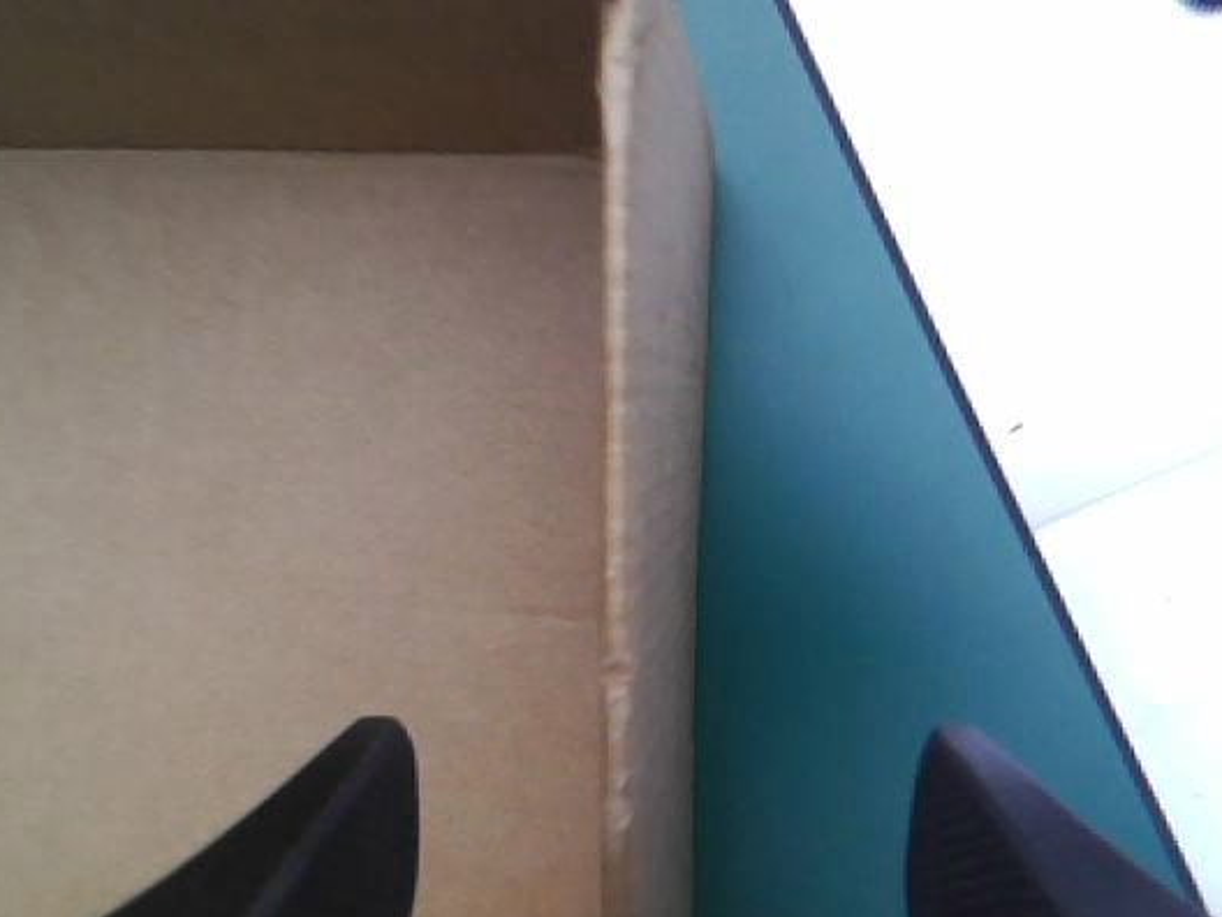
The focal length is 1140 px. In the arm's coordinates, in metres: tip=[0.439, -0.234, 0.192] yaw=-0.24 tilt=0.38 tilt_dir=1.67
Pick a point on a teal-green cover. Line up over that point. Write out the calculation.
Teal-green cover: pixel (838, 582)
Spot straight below the gripper: (726, 657)
Error right in the picture ≈ 0.023 m
Error up in the picture ≈ 0.016 m
Picture right, in the arm's axes = (cos(yaw), sin(yaw)) = (cos(-0.24), sin(-0.24)) = (0.971, -0.238)
Picture up, in the arm's axes = (-sin(yaw), cos(yaw)) = (0.238, 0.971)
Move = error right × picture right + error up × picture up = 0.023 × (0.971, -0.238) + 0.016 × (0.238, 0.971) = (0.026, 0.010) m
New position = tip + move = (0.439, -0.234) + (0.026, 0.010) = (0.465, -0.224) m
Length of the move = √(0.026² + 0.010²) = 0.028 m
Lined up before the move (within 0.02 m)? 0.028 ≥ 0.02, so no
